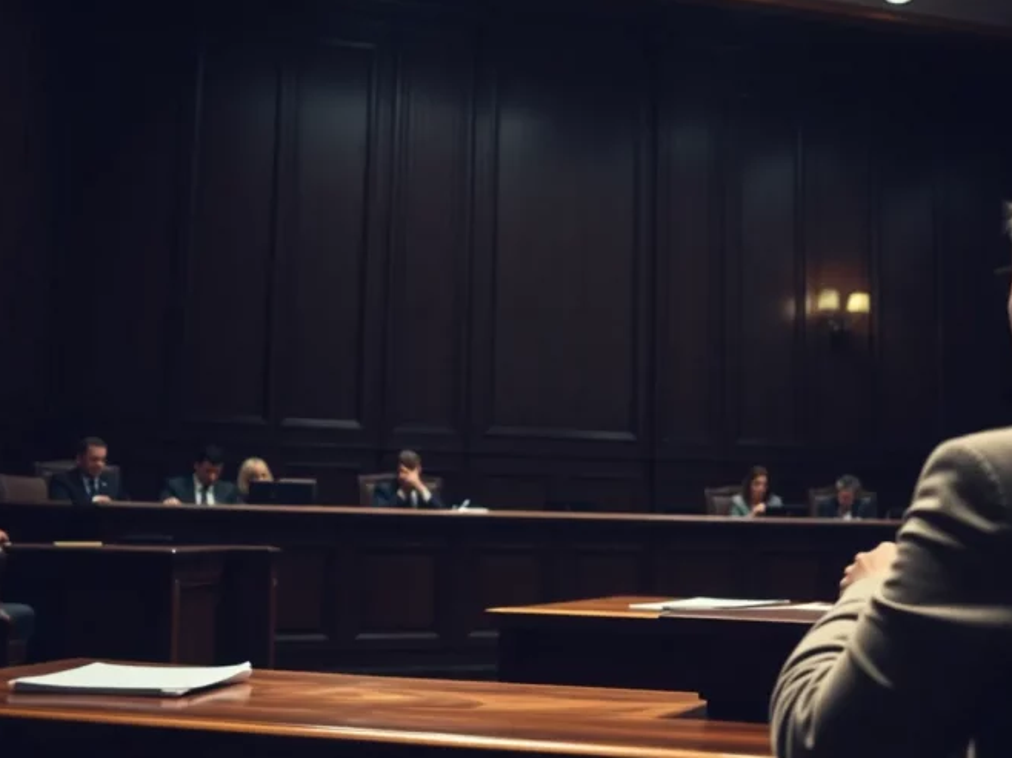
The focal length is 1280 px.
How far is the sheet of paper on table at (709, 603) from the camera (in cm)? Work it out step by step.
Edges: (628, 607), (787, 600)
Real size: about 24.3 cm
Size in the image = sqrt((787 - 628)^2 + (607 - 600)^2) = 159 px
Distance = focal length * real size / size in the image = 1280 * 24.3 / 159 = 195.6 cm
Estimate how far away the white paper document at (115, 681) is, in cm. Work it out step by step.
Edges: (10, 681), (247, 678)
Real size: about 28.6 cm
Size in the image = sqrt((247 - 10)^2 + (681 - 678)^2) = 237 px
Distance = focal length * real size / size in the image = 1280 * 28.6 / 237 = 154.5 cm
